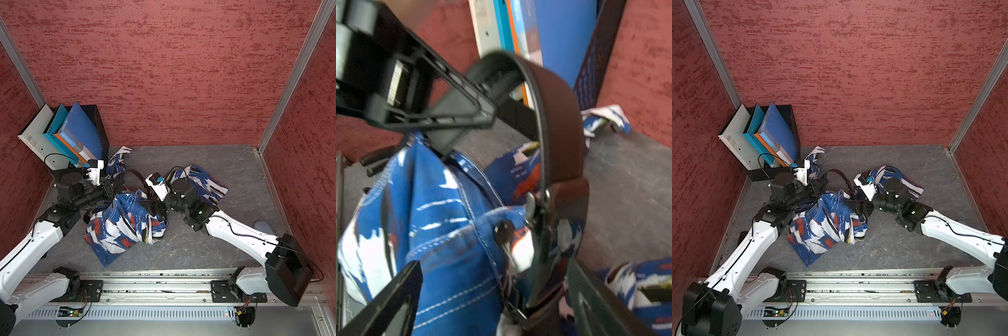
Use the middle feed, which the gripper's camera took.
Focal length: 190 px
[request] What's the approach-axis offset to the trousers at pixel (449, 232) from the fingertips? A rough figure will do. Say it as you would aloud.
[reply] Three centimetres
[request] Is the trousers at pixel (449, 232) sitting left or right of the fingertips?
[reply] Left
